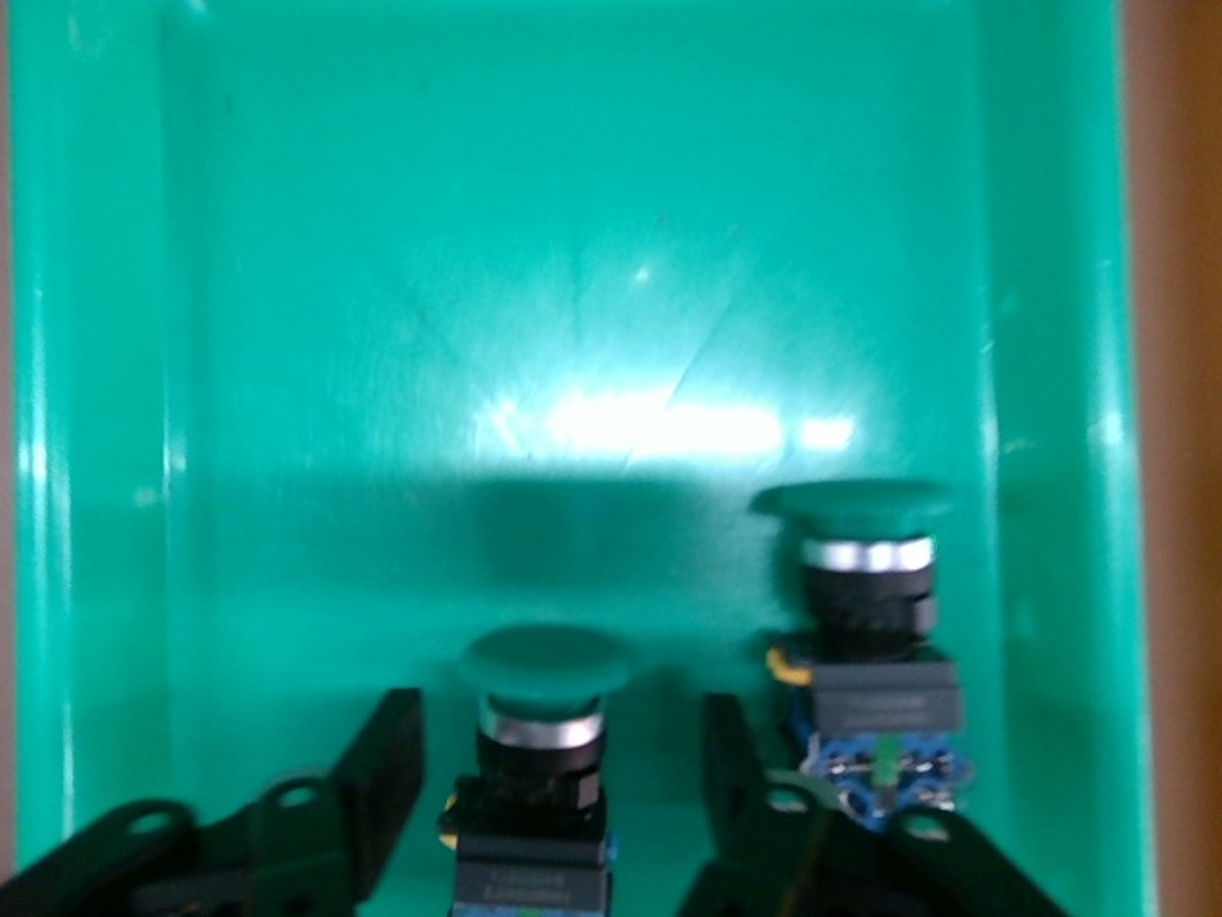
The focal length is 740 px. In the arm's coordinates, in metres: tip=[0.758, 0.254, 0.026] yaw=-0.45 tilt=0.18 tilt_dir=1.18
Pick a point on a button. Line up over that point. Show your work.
Button: pixel (547, 675)
Where the gripper would land: (567, 730)
Error right in the picture ≈ -0.005 m
Error up in the picture ≈ 0.012 m
Picture right, in the arm's axes = (cos(yaw), sin(yaw)) = (cos(-0.45), sin(-0.45)) = (0.900, -0.435)
Picture up, in the arm's axes = (-sin(yaw), cos(yaw)) = (0.435, 0.900)
Move = error right × picture right + error up × picture up = -0.005 × (0.900, -0.435) + 0.012 × (0.435, 0.900) = (0.001, 0.013) m
Goal = tip + move = (0.758, 0.254) + (0.001, 0.013) = (0.759, 0.267) m
Distance to move = √(0.001² + 0.013²) = 0.013 m
Lined up to begin with (within 0.02 m)? 0.013 < 0.02, so yes
